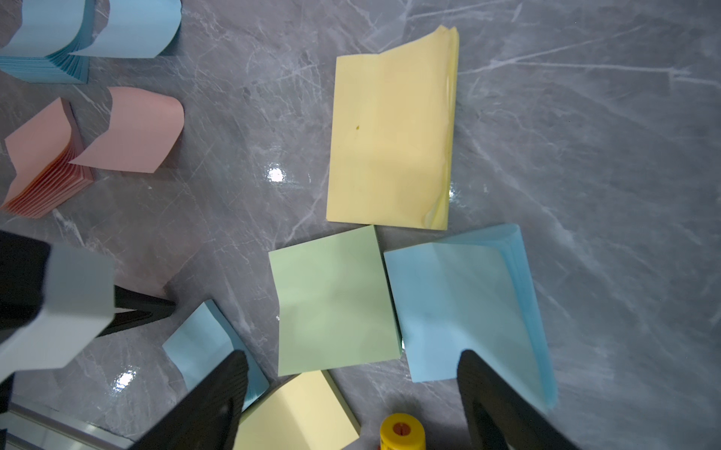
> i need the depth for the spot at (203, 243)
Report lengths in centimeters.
That's 20.0 cm.
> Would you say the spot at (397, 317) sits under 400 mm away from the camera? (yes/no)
yes
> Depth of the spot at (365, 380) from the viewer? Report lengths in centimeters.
17.2 cm from the camera.
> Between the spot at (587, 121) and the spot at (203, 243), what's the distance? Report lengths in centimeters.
Approximately 27.0 cm.
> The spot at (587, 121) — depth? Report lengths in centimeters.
Approximately 14.6 cm.
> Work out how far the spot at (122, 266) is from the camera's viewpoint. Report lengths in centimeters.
Roughly 21.8 cm.
